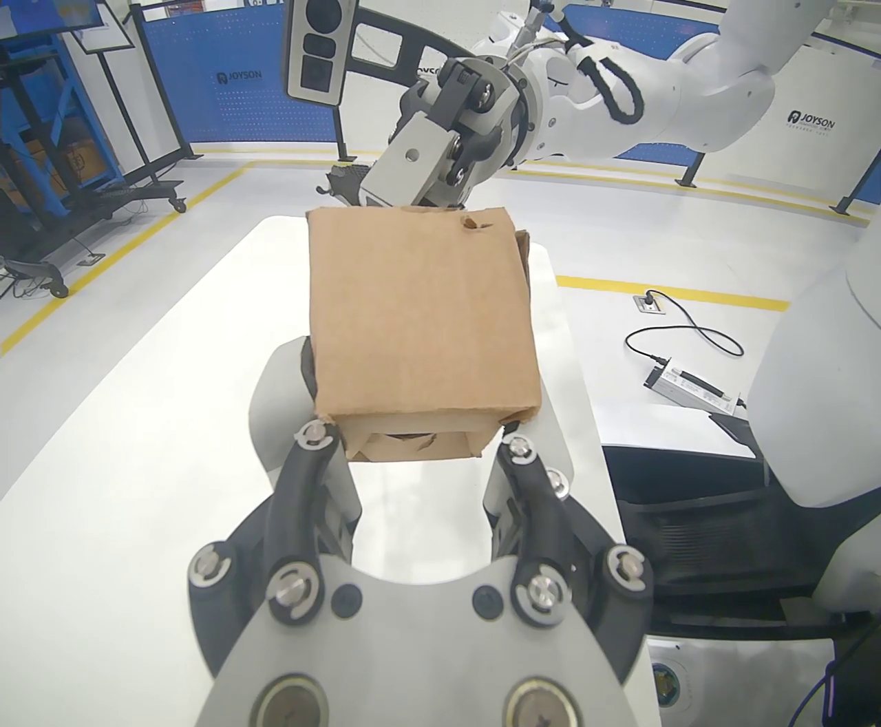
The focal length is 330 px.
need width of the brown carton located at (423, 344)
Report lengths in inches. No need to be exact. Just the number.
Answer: 3
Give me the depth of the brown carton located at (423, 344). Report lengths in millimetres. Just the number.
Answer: 102
